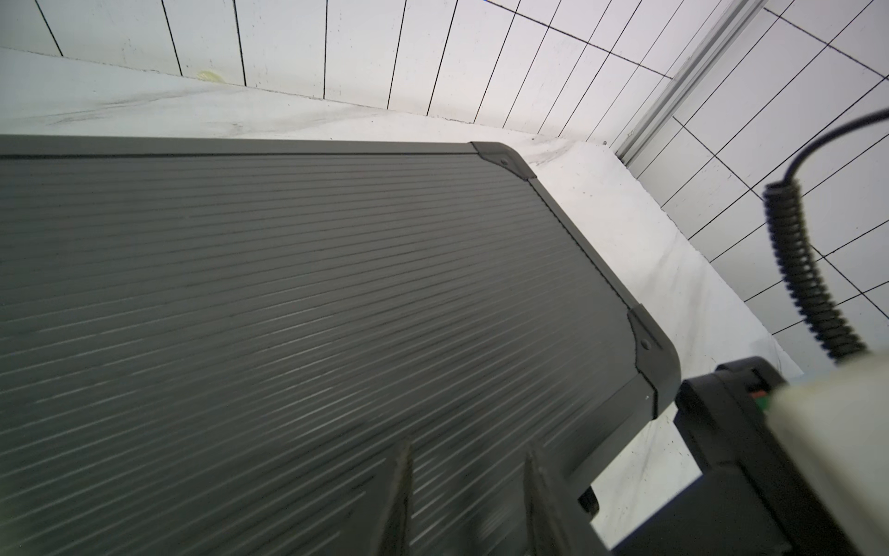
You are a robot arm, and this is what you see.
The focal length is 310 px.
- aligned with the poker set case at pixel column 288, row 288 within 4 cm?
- No
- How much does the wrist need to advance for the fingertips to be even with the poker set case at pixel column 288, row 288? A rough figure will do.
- 4 cm
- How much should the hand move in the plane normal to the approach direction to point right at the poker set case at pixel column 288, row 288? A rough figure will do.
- Left: 6 cm, then up: 3 cm
